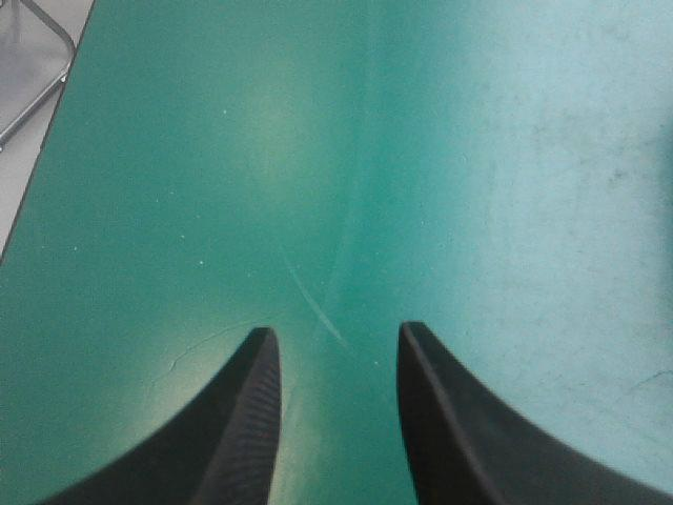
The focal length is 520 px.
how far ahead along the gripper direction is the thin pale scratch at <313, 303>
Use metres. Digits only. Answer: 0.127
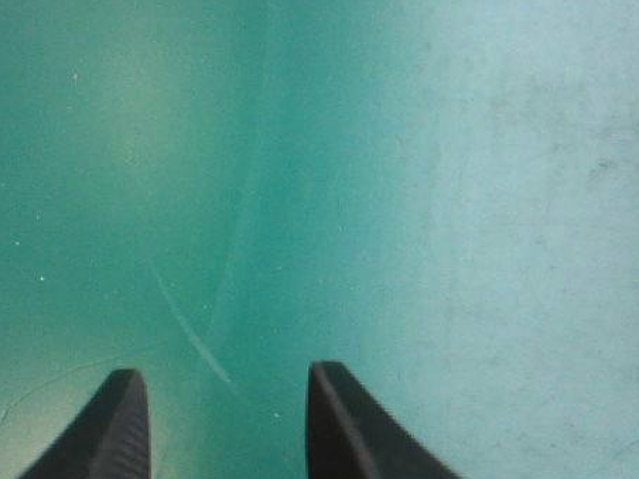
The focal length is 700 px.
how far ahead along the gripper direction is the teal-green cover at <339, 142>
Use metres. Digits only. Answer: 0.168
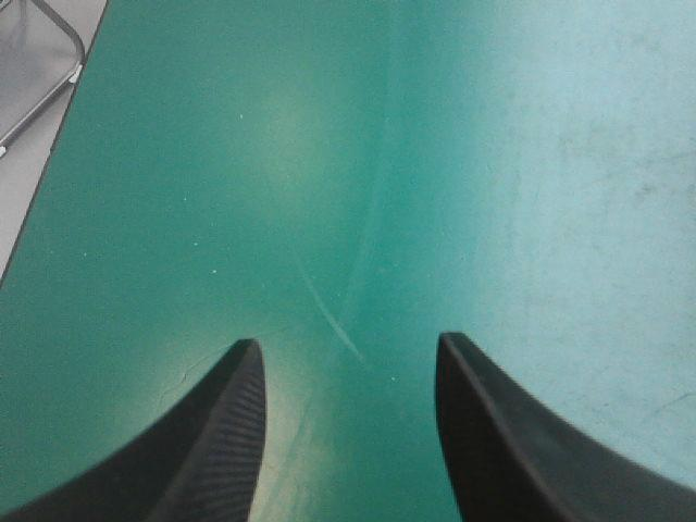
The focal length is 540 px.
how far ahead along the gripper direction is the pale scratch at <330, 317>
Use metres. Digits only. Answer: 0.127
